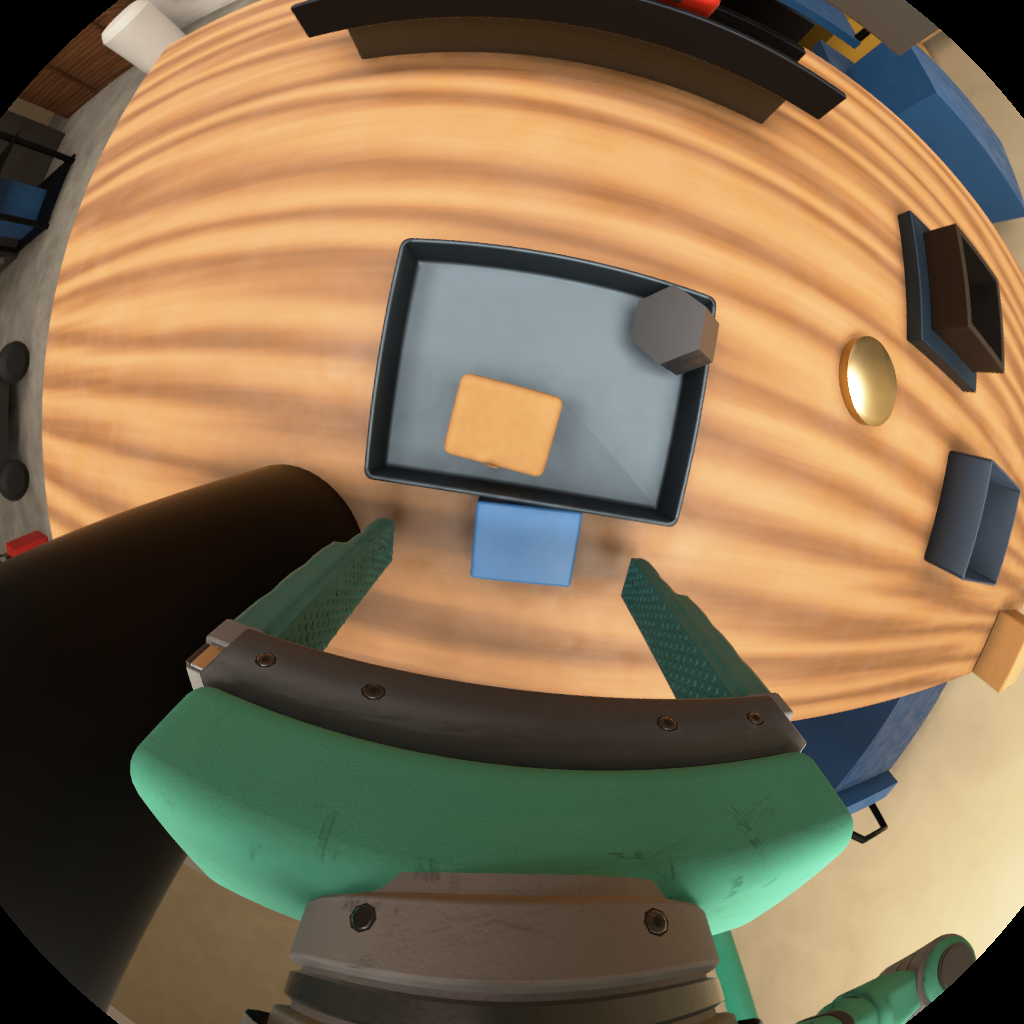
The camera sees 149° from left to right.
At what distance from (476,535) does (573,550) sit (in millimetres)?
52

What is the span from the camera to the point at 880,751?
0.620 metres

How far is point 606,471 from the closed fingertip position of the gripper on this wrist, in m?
0.075

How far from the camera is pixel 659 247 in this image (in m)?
0.186

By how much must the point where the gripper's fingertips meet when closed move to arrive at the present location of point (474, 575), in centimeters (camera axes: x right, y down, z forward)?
(-2.0, 0.9, 0.3)

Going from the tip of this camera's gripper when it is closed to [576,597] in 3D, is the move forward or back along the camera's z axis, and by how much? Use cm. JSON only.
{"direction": "forward", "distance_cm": 3.5}

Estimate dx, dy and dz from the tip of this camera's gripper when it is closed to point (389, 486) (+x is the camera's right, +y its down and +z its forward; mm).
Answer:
(-73, -41, 17)

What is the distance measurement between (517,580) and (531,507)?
0.042m

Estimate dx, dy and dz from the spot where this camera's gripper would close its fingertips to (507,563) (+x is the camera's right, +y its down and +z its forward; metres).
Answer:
(-0.002, 0.002, 0.002)

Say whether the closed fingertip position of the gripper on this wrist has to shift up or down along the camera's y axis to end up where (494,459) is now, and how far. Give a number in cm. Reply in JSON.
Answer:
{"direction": "up", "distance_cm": 5.1}

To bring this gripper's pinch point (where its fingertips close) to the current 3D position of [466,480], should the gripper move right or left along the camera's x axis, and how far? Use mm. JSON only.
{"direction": "left", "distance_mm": 25}

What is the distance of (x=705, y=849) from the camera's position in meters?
0.037

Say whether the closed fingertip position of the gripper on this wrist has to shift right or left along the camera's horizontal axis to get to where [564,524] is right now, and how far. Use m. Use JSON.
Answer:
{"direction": "right", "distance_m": 0.028}

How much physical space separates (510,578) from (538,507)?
42 millimetres

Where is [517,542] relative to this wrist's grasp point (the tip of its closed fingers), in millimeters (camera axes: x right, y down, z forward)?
(3, -10, -1)

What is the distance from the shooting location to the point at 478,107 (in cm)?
15.8

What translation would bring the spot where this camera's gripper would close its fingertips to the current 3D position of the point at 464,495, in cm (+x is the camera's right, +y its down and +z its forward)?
(-2.7, -3.6, 1.9)

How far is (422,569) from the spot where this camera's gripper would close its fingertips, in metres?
0.064

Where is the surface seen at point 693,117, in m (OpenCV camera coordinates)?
(0.131, -0.286, 0.154)

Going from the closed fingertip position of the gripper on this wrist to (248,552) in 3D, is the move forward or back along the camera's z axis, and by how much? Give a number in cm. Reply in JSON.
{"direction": "back", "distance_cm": 7.6}
